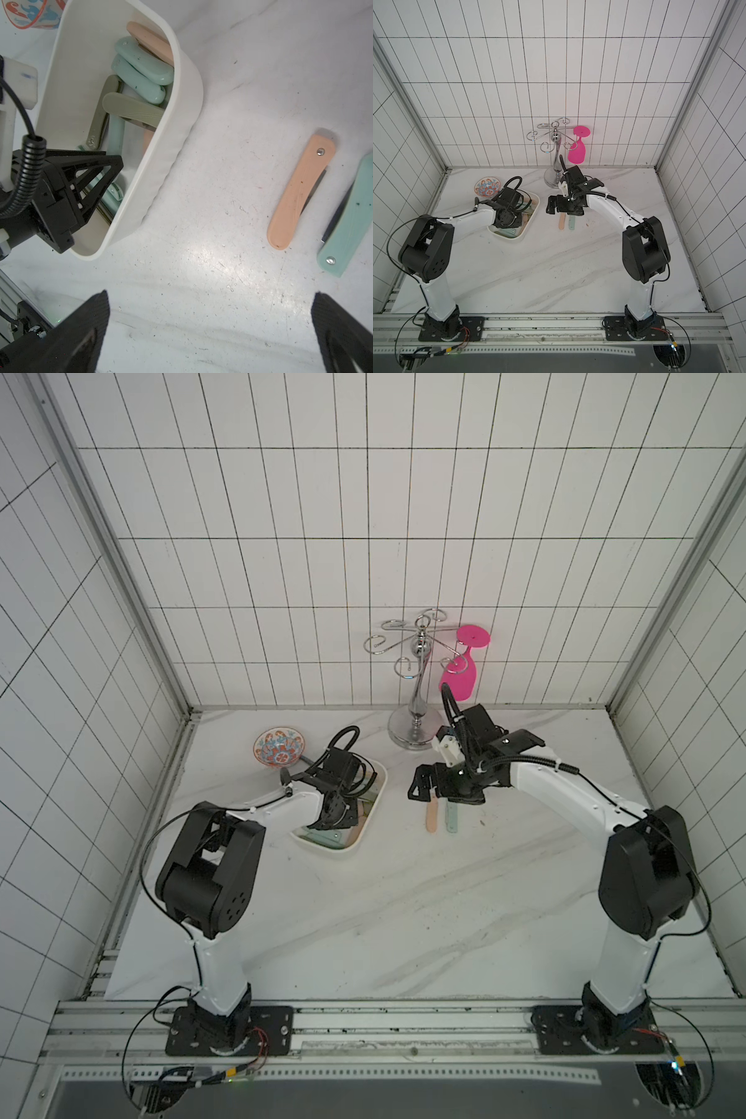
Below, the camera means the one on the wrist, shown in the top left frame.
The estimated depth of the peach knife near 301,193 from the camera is 7 inches.
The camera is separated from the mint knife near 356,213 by 6 inches.
